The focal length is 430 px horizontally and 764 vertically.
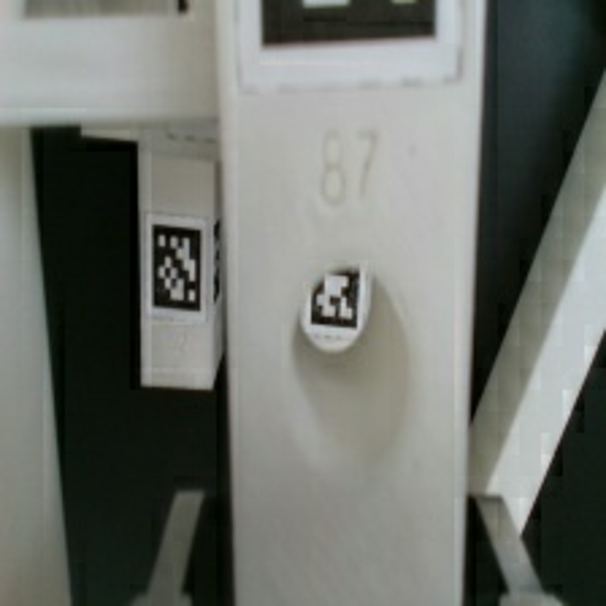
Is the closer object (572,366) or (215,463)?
(572,366)

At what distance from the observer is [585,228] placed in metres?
0.176

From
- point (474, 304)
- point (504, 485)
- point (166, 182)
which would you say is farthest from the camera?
point (474, 304)

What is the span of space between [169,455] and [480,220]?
0.555 ft

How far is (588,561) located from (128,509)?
24.1 cm

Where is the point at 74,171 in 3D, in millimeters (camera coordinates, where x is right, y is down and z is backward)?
(-111, -34, -204)

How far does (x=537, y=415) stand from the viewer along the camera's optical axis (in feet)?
0.602

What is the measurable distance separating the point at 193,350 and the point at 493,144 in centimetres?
14.5

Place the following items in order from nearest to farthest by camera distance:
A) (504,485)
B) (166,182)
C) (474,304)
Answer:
(166,182), (504,485), (474,304)

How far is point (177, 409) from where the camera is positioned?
22.1cm

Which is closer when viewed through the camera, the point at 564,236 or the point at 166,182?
the point at 166,182

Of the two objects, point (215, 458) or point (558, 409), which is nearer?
point (558, 409)

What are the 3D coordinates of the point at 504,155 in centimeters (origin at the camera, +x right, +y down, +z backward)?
(9.2, -3.7, -19.9)

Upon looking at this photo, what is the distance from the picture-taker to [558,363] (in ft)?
0.592

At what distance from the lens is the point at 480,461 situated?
199 mm

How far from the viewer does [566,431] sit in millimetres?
214

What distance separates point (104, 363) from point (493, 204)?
0.643 feet

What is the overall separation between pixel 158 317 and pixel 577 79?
0.192 m

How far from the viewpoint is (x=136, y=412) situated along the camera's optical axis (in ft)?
0.721

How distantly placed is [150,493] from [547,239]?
8.21 inches

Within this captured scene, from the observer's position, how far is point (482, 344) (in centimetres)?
21.1

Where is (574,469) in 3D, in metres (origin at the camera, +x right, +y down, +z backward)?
(0.135, 0.049, -0.217)

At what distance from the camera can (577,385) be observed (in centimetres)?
18.0
